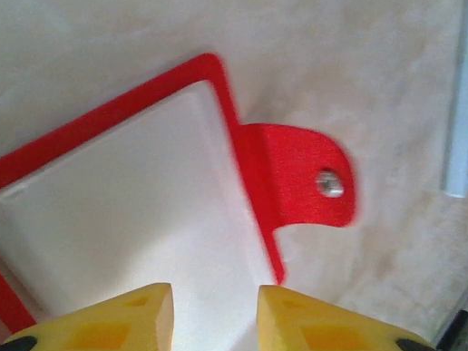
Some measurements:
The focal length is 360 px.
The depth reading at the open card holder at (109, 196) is 99 millimetres.
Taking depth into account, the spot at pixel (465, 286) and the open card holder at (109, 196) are 442 millimetres apart.
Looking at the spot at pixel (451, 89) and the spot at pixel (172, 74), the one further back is the spot at pixel (451, 89).
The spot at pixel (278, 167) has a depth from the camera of 137 millimetres.
